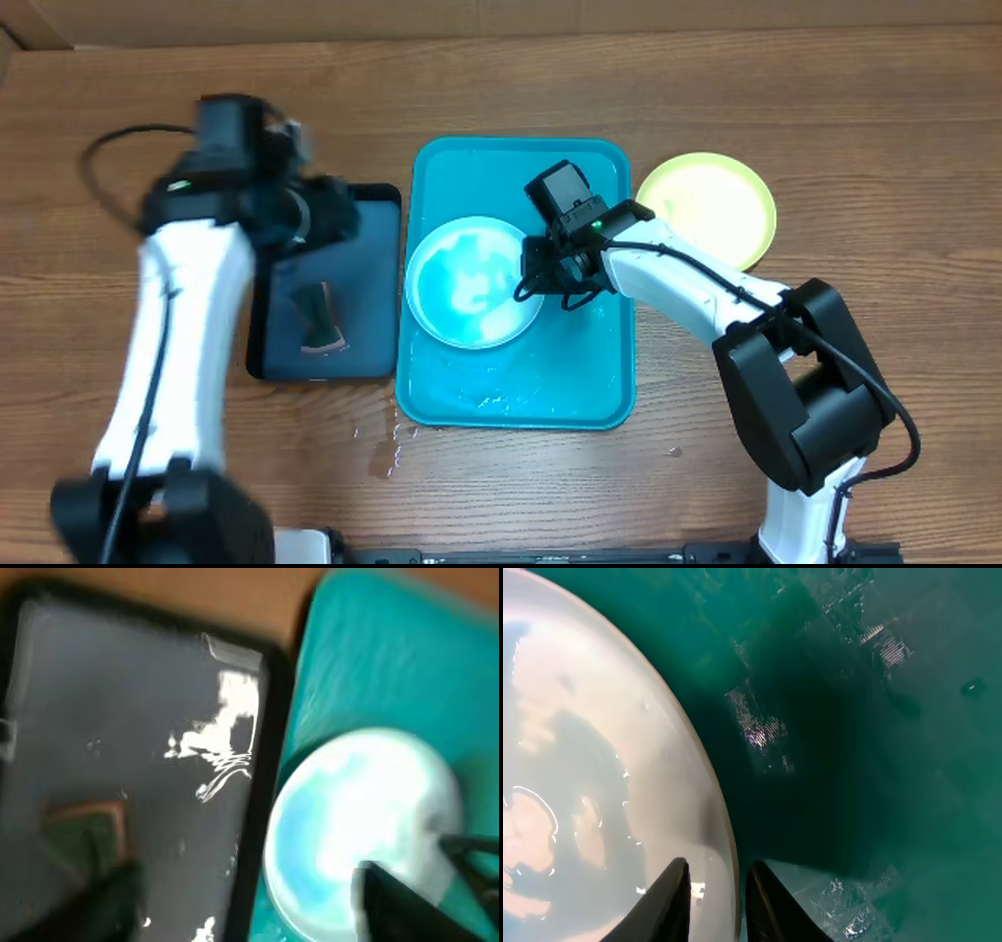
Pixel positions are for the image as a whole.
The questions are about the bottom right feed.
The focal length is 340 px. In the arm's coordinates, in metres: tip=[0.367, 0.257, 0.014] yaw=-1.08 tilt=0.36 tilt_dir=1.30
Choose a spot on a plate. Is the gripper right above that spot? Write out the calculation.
Plate: pixel (523, 755)
Where the gripper would land: (725, 858)
Gap right in the image ≈ -0.078 m
Gap up in the image ≈ 0.027 m
Image right, in the arm's axes = (cos(yaw), sin(yaw)) = (cos(-1.08), sin(-1.08)) = (0.471, -0.882)
Image up, in the arm's axes = (-sin(yaw), cos(yaw)) = (0.882, 0.471)
Move = gap right × image right + gap up × image up = -0.078 × (0.471, -0.882) + 0.027 × (0.882, 0.471) = (-0.013, 0.082) m
Goal = tip + move = (0.367, 0.257) + (-0.013, 0.082) = (0.354, 0.339) m
Distance to move = √((-0.013)² + 0.082²) = 0.083 m
Lined up (within 0.02 m)? 0.083 ≥ 0.02, so no
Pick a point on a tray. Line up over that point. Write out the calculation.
Tray: pixel (885, 724)
Where the gripper would land: (725, 858)
Gap right in the image ≈ 0.043 m
Gap up in the image ≈ 0.043 m
Image right, in the arm's axes = (cos(yaw), sin(yaw)) = (cos(-1.08), sin(-1.08)) = (0.471, -0.882)
Image up, in the arm's axes = (-sin(yaw), cos(yaw)) = (0.882, 0.471)
Move = gap right × image right + gap up × image up = 0.043 × (0.471, -0.882) + 0.043 × (0.882, 0.471) = (0.058, -0.018) m
Goal = tip + move = (0.367, 0.257) + (0.058, -0.018) = (0.425, 0.239) m
Distance to move = √(0.058² + (-0.018)²) = 0.061 m
Already lined up (within 0.02 m)? 0.061 ≥ 0.02, so no
